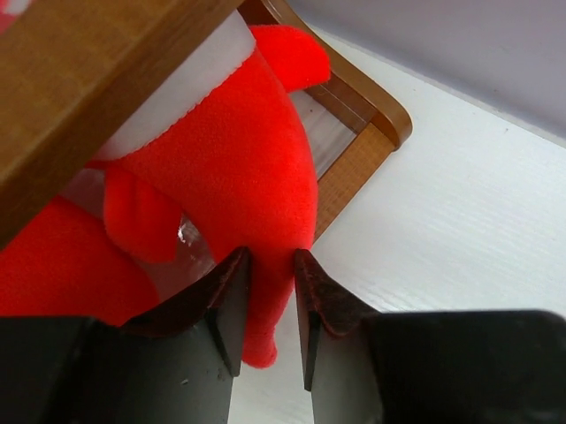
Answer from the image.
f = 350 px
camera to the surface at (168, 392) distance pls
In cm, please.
About 6.1 centimetres.
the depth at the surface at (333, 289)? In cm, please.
I'd say 9.6 centimetres.
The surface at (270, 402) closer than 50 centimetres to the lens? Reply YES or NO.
YES
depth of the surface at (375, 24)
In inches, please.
It's roughly 7.9 inches from the lens.
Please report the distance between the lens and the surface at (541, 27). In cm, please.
The depth is 15.5 centimetres.
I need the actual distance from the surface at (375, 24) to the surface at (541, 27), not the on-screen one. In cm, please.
8.3 centimetres
